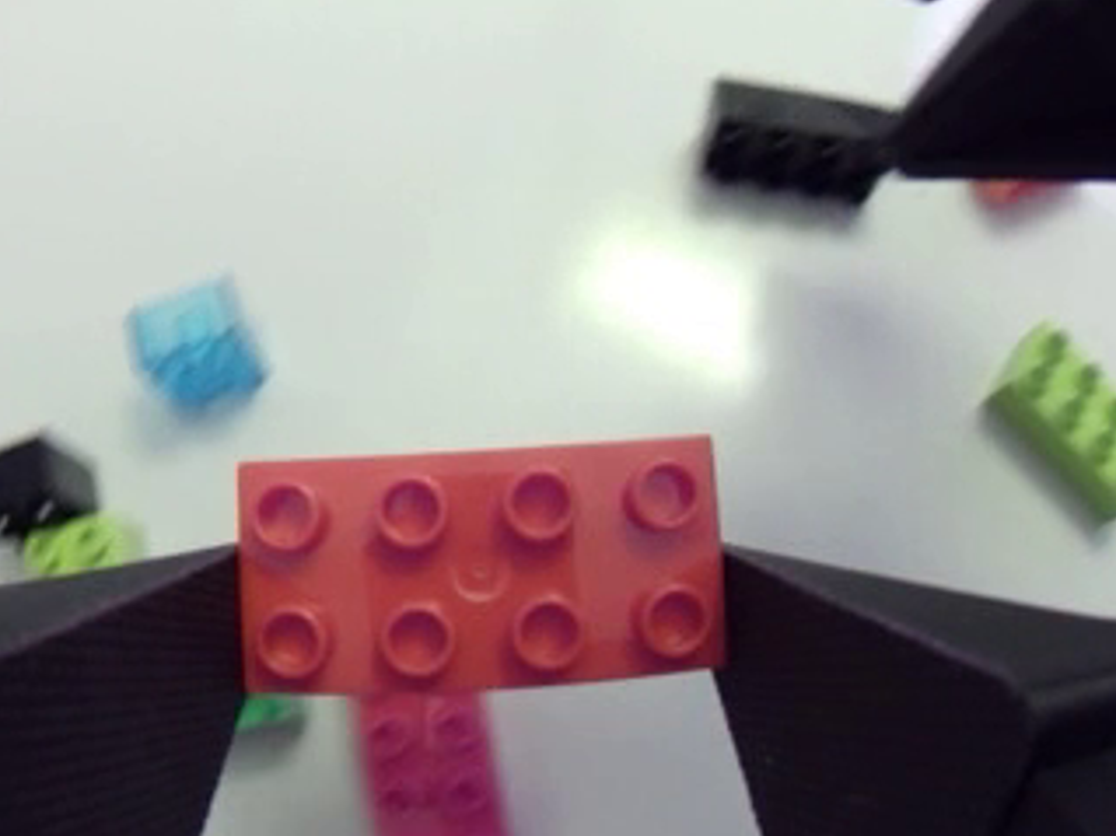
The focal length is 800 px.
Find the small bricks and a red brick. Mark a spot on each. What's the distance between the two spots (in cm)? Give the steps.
Small bricks: pixel (197, 341), depth ≈ 20.3 cm
Red brick: pixel (484, 561), depth ≈ 10.9 cm
Gap across the image ≈ 8.2 cm
Depth gap = 20.3 - 10.9 = 9.4 cm
Distance = sqrt(gap across the image^2 + depth gap^2) = sqrt(8.2^2 + 9.4^2) = 12.5 cm
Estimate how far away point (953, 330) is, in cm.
22.8
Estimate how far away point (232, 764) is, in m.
0.185
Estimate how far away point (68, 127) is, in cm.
28.1
